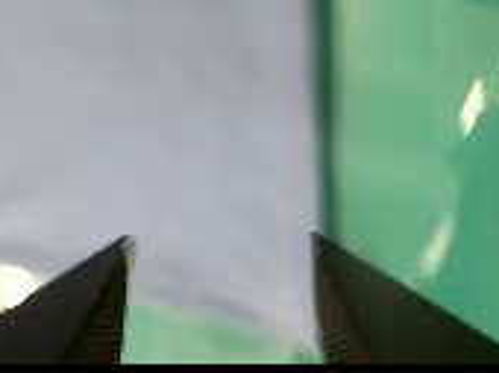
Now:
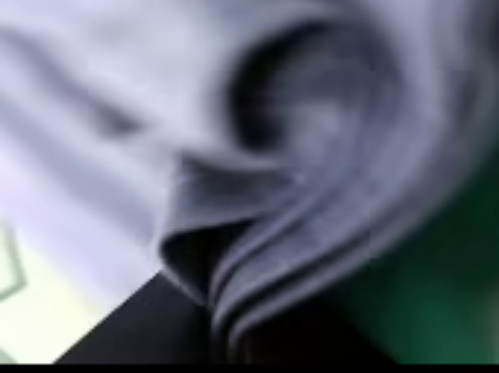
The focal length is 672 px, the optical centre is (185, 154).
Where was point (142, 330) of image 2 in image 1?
on the gripper
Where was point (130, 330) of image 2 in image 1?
on the gripper
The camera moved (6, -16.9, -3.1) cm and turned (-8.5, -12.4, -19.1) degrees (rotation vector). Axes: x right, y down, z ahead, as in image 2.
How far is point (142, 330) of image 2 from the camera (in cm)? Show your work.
Same point in image 1: it moves with the camera, so can't triangulate
Depth ≈ 11.4 cm
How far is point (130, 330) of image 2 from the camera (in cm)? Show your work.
Same point in image 1: it moves with the camera, so can't triangulate
Depth ≈ 11.4 cm
